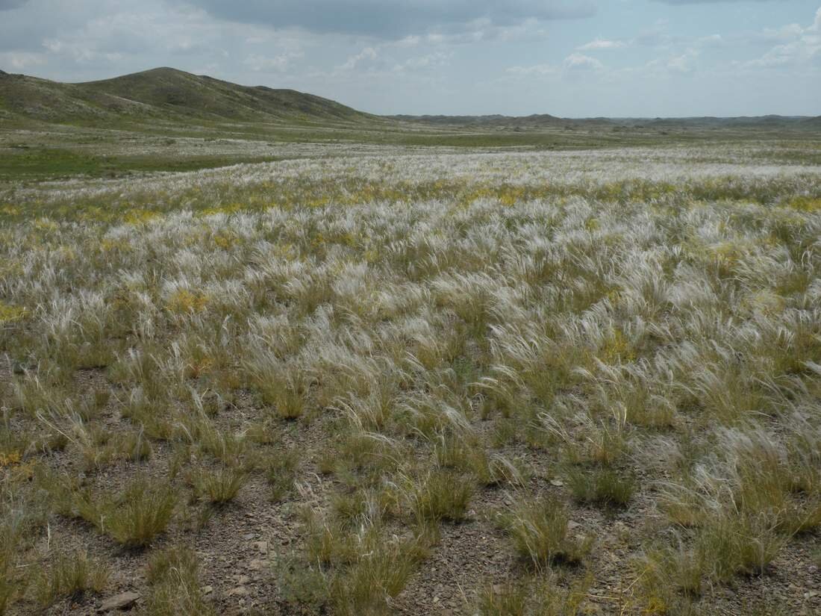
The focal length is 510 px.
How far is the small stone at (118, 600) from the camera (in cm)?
230.1
